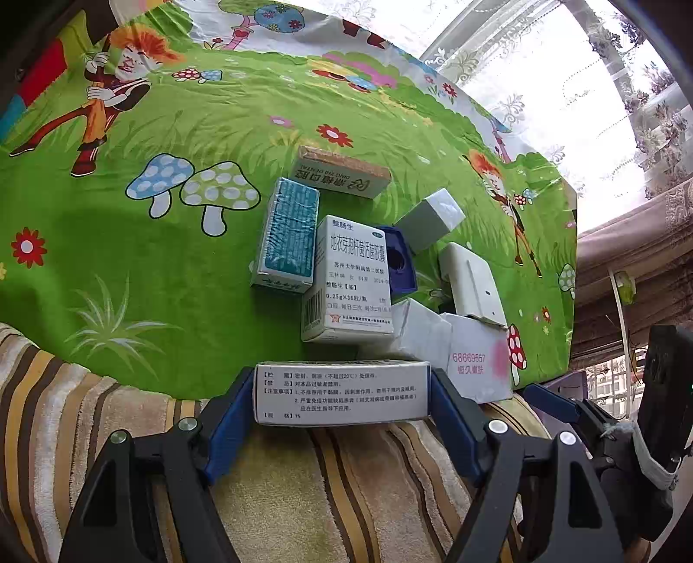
z offset the green cartoon tablecloth @ (x=173, y=243) from the striped towel @ (x=329, y=485) (cm) = 4.6
z offset the spot at pixel (x=503, y=278) from the small white-wrapped box @ (x=414, y=331) (cm) = 14.8
z offset the blue plastic holder @ (x=401, y=262) from the teal box @ (x=288, y=241) (cm) = 4.1
spatial distance the small white-wrapped box @ (x=414, y=331) to the larger medicine box @ (x=353, y=277) (cm) = 4.5
the larger medicine box @ (x=353, y=277) depth from viewpoint (cm) = 14.3
the spot at pixel (x=308, y=127) z-depth (cm) = 22.6
the blue plastic holder @ (x=401, y=262) to the spot at pixel (x=245, y=169) straight line (cm) = 13.8
